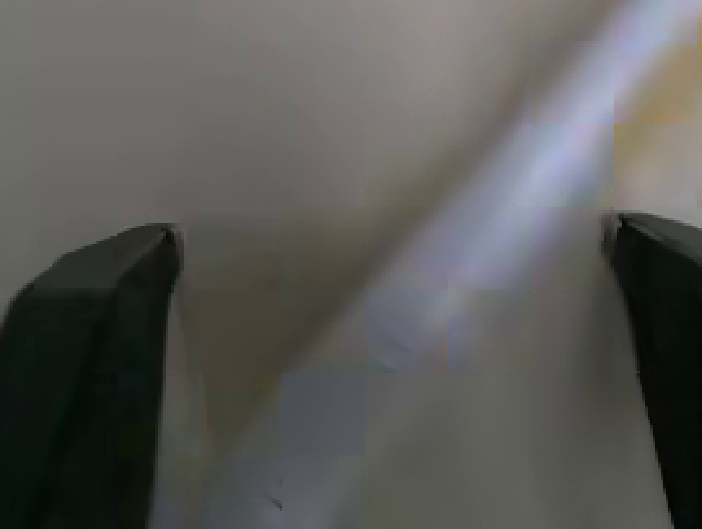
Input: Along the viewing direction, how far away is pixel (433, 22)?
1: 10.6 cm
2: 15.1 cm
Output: 1
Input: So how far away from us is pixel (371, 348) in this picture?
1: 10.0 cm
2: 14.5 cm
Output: 1
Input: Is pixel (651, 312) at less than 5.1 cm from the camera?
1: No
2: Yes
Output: 1
